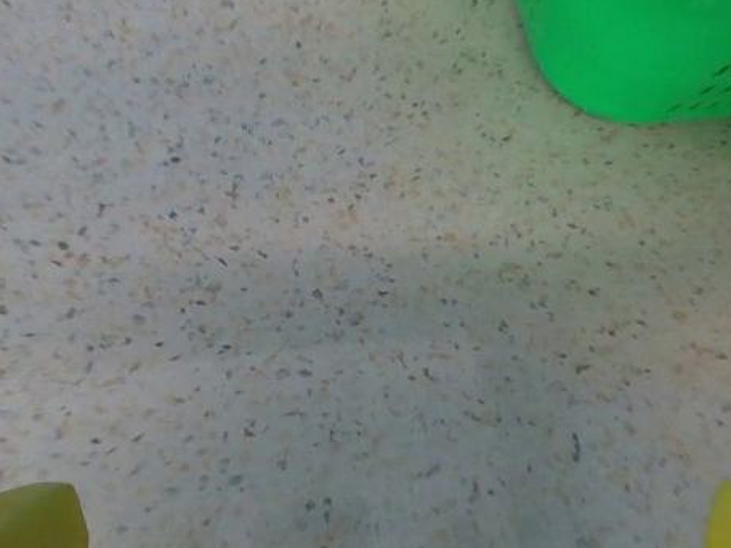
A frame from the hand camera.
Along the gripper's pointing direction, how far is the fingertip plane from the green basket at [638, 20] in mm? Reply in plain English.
Estimated 118 mm.
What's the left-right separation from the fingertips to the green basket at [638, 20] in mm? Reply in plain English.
Close to 68 mm to the right.
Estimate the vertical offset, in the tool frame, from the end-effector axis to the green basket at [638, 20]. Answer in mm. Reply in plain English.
Should be 61 mm up.
